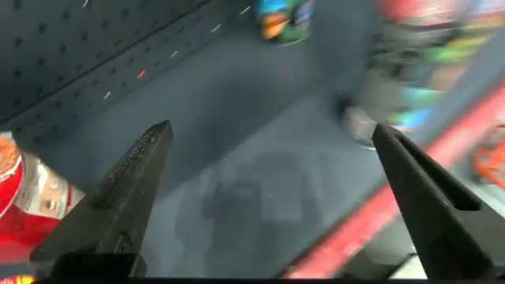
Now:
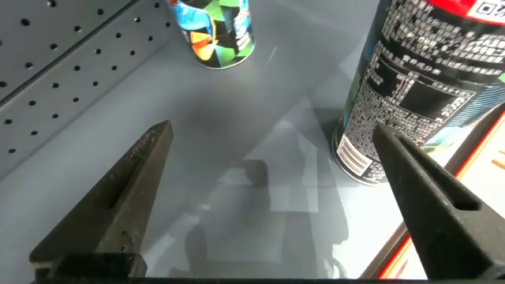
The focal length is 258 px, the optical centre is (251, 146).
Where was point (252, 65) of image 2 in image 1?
[307, 44]
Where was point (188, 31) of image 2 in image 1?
[266, 13]
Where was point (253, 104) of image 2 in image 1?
[306, 71]
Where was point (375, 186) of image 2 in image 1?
hidden
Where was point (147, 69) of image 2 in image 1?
[225, 39]
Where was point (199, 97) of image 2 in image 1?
[265, 62]
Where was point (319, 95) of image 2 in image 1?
[357, 70]
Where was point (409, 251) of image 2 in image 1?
hidden
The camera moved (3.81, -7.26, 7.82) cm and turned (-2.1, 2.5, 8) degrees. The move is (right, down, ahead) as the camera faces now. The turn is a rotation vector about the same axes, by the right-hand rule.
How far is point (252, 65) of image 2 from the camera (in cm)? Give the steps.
In image 1: (307, 44)
Lens distortion: small
Corrected for the turn = (307, 44) rotated by (2.1, -2.5, -8) degrees = (281, 28)
Shift in y = 28 - 65 = -37 px
Pixels from centre = 28 - 146 = -118 px
Depth = (focal length × move down - pixels from centre × move ahead) / shift = (258 × (-7.26) - (-118) × 7.82) / (-37) = (-1873.08 - (-922.76)) / (-37) = -950.32 / (-37) = 25.7 cm
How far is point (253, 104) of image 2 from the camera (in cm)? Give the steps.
In image 1: (306, 71)
Lens distortion: small
Corrected for the turn = (306, 71) rotated by (2.1, -2.5, -8) degrees = (283, 55)
Shift in y = 55 - 104 = -49 px
Pixels from centre = 55 - 146 = -91 px
Depth = (focal length × move down - pixels from centre × move ahead) / shift = (258 × (-7.26) - (-91) × 7.82) / (-49) = (-1873.08 - (-711.62)) / (-49) = -1161.46 / (-49) = 23.7 cm
